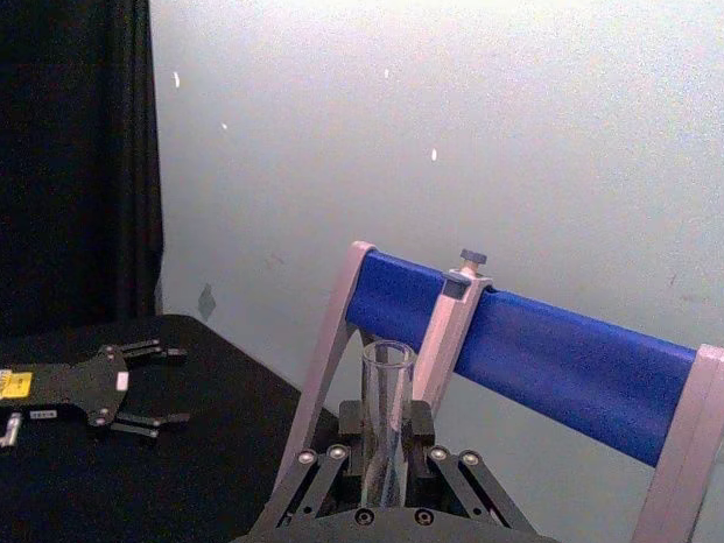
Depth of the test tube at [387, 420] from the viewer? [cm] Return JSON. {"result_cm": 14.1}
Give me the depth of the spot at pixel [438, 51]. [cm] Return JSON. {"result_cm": 46.1}
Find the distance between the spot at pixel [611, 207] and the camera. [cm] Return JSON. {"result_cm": 36.7}
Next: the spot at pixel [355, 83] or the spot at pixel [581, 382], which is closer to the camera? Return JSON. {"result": "spot at pixel [581, 382]"}
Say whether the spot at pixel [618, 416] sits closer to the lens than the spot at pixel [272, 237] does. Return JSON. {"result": true}
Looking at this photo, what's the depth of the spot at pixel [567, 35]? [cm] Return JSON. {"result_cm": 37.4}
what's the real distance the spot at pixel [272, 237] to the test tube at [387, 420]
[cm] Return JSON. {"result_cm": 59.1}
